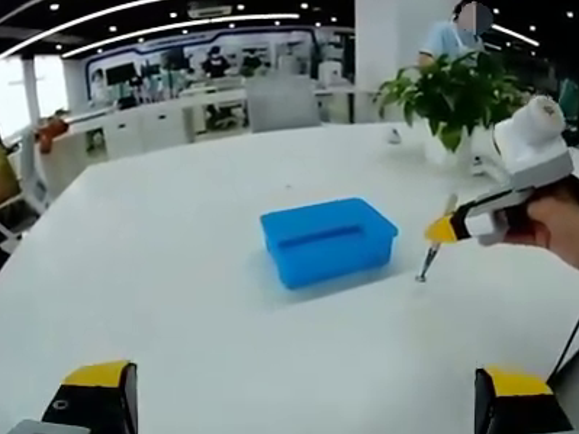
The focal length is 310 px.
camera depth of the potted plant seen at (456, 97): 57.8 centimeters
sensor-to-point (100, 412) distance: 6.4 centimeters
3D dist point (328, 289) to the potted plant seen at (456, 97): 52.5 centimeters
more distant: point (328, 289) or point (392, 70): point (392, 70)
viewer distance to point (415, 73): 71.8 centimeters
